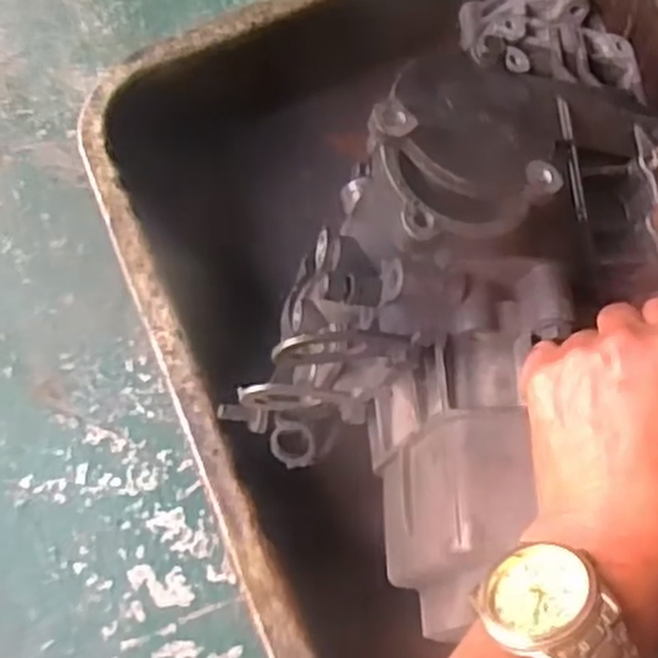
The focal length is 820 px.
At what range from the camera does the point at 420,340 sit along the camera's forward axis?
0.370m

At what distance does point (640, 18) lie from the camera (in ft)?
1.901

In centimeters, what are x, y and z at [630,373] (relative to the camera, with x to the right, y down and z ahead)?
(11.4, 1.7, 30.1)

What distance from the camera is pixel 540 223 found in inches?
15.81

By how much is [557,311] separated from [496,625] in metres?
0.143

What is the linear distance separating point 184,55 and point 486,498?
0.388 m

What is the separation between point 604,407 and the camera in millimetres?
305

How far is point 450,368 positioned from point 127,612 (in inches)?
11.42

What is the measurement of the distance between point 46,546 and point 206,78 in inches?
13.00

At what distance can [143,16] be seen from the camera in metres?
0.726

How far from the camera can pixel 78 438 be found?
592mm

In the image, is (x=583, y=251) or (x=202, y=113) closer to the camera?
(x=583, y=251)

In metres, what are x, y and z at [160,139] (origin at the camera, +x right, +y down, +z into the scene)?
(-0.116, -0.133, 0.570)

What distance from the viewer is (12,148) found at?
69.1cm

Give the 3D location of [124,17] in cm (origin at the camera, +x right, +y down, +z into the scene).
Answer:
(-18.3, -28.1, 72.8)

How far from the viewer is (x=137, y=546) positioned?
0.557 metres

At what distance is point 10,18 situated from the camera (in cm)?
74.2

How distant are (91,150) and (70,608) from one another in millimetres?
291

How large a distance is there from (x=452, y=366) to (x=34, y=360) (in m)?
0.365
